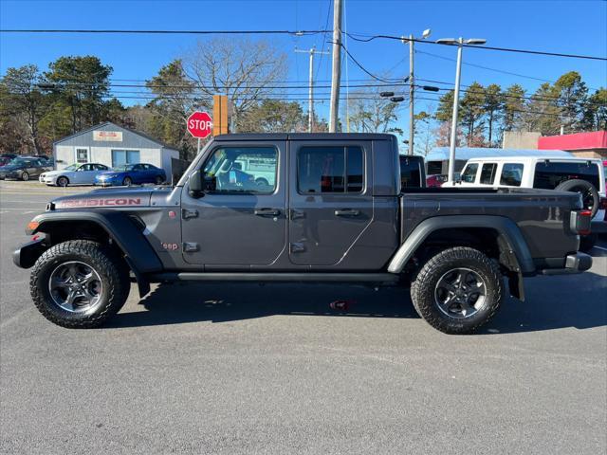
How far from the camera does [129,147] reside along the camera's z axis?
3572cm

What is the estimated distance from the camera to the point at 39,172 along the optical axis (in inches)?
1289

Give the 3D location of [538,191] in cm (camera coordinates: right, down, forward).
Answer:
(251, -38, 434)

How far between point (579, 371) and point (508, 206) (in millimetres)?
1558

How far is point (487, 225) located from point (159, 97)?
4266 cm

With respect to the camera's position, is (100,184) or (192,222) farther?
(100,184)

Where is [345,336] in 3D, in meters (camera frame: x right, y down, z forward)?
(0.42, 1.08, 4.00)

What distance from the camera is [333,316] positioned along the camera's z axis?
4551 mm

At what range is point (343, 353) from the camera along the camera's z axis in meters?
3.65

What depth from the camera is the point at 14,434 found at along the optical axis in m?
2.47

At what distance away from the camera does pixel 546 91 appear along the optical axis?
61500 millimetres

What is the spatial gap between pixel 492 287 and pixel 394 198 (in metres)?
1.31

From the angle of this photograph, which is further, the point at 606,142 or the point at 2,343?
the point at 606,142

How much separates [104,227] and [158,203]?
540mm

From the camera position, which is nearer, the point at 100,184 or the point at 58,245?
the point at 58,245

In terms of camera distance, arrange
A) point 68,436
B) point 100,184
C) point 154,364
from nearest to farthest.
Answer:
1. point 68,436
2. point 154,364
3. point 100,184

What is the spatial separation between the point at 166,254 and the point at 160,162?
34.9 metres

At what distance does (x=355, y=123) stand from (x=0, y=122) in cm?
4755

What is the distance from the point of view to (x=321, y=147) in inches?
160

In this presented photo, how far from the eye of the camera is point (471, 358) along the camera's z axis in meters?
3.58

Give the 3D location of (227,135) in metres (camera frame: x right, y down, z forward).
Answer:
(-0.78, -0.94, 4.13)

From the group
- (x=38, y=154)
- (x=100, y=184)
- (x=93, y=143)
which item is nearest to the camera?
(x=100, y=184)

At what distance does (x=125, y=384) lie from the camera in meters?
3.06
